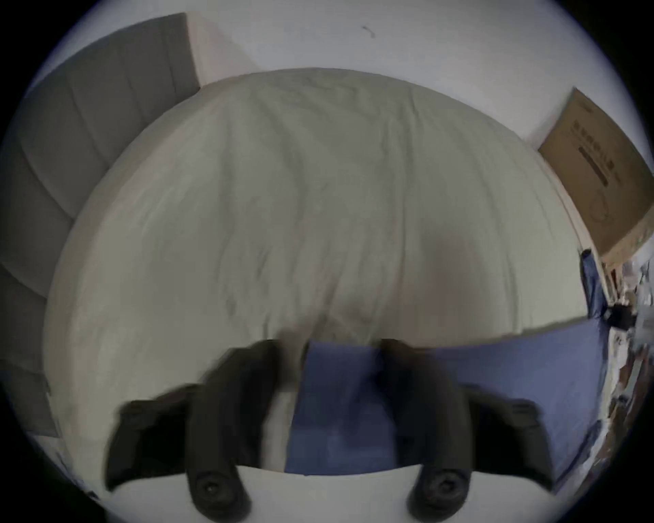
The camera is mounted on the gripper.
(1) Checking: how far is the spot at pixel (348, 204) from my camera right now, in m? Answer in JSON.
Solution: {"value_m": 0.141}
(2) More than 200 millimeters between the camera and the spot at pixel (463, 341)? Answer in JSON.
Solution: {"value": false}
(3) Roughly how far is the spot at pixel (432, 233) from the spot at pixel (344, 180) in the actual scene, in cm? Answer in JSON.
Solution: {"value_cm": 8.3}
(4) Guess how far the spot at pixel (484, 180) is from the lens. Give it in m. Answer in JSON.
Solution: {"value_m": 0.174}
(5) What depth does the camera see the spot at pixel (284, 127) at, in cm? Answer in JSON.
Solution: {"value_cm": 19.3}
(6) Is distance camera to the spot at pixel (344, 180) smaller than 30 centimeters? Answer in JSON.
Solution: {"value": true}
